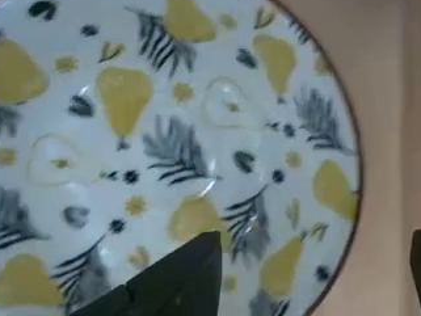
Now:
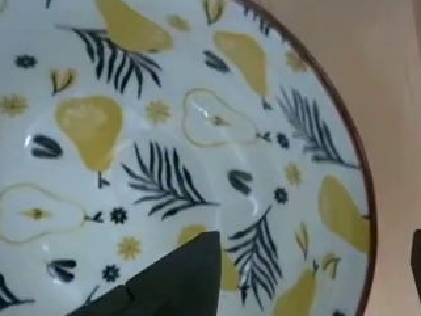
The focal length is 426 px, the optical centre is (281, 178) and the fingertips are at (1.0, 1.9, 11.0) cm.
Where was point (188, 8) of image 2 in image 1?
[242, 13]
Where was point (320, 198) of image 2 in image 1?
[316, 178]
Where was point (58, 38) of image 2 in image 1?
[121, 17]
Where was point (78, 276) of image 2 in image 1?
[89, 223]
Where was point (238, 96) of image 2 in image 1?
[257, 89]
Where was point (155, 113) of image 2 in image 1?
[180, 93]
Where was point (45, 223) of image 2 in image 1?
[68, 173]
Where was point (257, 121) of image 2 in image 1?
[269, 112]
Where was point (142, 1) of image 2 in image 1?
[206, 1]
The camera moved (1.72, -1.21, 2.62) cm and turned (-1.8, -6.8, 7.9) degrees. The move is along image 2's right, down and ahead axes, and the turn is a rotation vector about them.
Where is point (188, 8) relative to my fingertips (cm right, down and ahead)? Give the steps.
Match in image 1: (242, 13)
Lens distortion: small
Corrected for the turn = (242, 13) rotated by (1.8, 6.8, -7.9) degrees = (269, 2)
Parallax in x = 269 - 188 = 81 px
Pixels from centre = 269 - 281 = -12 px
Depth = (focal length * move right - pixels from centre * move ahead) / parallax = (426 * 1.72 - (-12) * 2.62) / 81 = (732.72 - (-31.44)) / 81 = 764.16 / 81 = 9.4 cm
Right of the camera = (x - centre x) * depth / focal length = (188 - 281) * 9.4 / 426 = -2.1 cm
Down from the camera = (y - centre y) * depth / focal length = (8 - 178) * 9.4 / 426 = -3.8 cm
Offset = (right, down, depth) - fingertips = (-2.1, -3.8, 9.4) - (1.0, 1.9, 11.0) = (-3.1, -5.7, -1.6) cm
Is that point where the fingertips would close? no
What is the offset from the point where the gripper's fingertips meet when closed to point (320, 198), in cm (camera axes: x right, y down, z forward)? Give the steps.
Match in image 1: (316, 178)
Lens distortion: small
Corrected for the turn = (316, 178) rotated by (1.8, 6.8, -7.9) degrees = (366, 156)
Parallax in x = 366 - 320 = 46 px
Pixels from centre = 366 - 281 = 85 px
Depth = (focal length * move right - pixels from centre * move ahead) / parallax = (426 * 1.72 - 85 * 2.62) / 46 = (732.72 - 222.7) / 46 = 510.02 / 46 = 11.1 cm
Right of the camera = (x - centre x) * depth / focal length = (320 - 281) * 11.1 / 426 = 1.0 cm
Down from the camera = (y - centre y) * depth / focal length = (198 - 178) * 11.1 / 426 = 0.5 cm
Offset = (right, down, depth) - fingertips = (1.0, 0.5, 11.1) - (1.0, 1.9, 11.0) = (0.0, -1.4, 0.1) cm
Is that point where the fingertips would close? maybe
